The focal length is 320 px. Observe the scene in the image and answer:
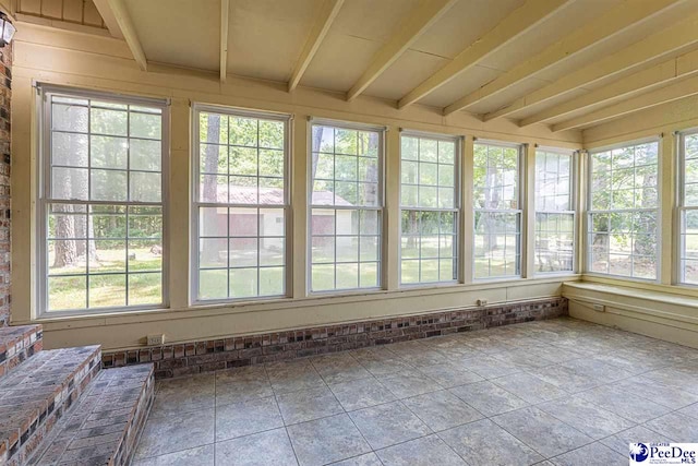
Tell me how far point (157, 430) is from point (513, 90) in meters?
4.59

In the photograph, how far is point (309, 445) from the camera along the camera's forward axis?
6.61ft

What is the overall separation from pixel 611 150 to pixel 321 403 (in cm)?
543

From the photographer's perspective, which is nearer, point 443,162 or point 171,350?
point 171,350

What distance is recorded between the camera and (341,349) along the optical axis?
359cm

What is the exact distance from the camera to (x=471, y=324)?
4.31m

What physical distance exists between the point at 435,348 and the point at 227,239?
261cm

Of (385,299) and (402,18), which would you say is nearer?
(402,18)

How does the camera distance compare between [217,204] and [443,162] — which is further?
[443,162]

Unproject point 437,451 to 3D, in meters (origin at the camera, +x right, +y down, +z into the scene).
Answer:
(0.55, 1.34, 1.96)

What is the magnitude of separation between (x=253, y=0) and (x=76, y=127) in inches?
75.9

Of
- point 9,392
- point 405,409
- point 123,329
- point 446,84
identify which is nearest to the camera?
point 9,392

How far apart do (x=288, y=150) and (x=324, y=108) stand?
24.7 inches

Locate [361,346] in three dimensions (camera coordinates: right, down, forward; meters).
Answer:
(0.15, 1.31, 3.69)

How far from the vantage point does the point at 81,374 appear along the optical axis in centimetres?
220

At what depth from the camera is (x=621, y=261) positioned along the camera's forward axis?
15.6ft

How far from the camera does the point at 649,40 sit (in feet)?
8.85

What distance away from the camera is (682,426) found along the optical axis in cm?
218

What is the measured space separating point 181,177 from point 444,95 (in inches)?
119

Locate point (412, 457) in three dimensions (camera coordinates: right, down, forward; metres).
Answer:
(0.38, 1.34, 1.90)

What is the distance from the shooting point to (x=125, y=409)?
2.00 meters

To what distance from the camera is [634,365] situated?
125 inches

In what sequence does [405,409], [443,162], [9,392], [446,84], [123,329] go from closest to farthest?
[9,392], [405,409], [123,329], [446,84], [443,162]
